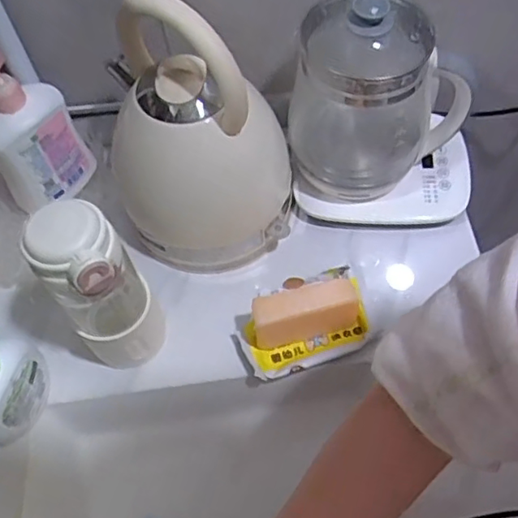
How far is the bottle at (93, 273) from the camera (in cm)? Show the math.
Edge pixels: (44, 206), (148, 361)
True size ≈ 16.4 cm
Size in pixels = √((148 - 44)² + (361 - 206)²) = 187 px
Focal length ≈ 590 px
Distance = focal length · true size / size in pixels = 590 · 16.4 / 187 = 51.7 cm
